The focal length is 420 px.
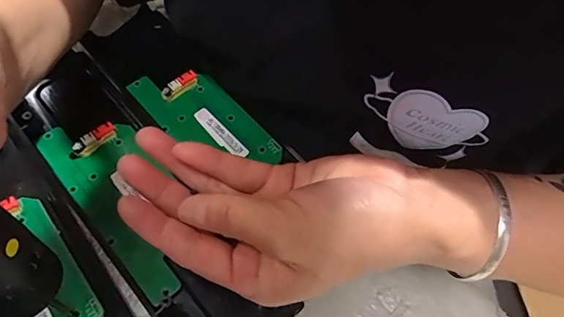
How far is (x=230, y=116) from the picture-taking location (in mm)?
296

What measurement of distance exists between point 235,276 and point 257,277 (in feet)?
0.033

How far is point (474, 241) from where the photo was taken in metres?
0.185

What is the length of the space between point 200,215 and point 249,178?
0.030 metres

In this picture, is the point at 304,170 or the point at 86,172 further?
the point at 86,172

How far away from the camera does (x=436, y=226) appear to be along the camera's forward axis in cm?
17.8

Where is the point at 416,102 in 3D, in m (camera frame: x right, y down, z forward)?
(0.061, -0.025, 0.187)

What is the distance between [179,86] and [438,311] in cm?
22.7

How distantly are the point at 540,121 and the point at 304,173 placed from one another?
15.1 centimetres

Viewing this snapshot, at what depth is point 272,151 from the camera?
28.5cm

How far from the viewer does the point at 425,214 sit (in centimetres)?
17.9

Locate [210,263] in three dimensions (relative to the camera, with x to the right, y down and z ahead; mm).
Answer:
(-33, 48, 193)

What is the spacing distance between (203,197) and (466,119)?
0.126 meters

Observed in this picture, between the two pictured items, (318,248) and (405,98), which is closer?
(318,248)

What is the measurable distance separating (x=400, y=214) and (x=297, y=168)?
62 millimetres

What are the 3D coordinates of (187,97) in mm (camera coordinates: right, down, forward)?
(-69, -44, 302)

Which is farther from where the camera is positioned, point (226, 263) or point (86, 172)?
point (86, 172)

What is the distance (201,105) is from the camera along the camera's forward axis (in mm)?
299

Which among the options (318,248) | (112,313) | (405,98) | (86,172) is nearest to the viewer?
(318,248)

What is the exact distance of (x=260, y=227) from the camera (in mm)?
175

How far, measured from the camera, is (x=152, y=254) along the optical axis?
0.815 ft

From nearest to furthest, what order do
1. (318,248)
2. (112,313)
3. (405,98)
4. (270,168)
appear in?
(318,248), (405,98), (270,168), (112,313)

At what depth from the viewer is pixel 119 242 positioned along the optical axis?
0.815 ft
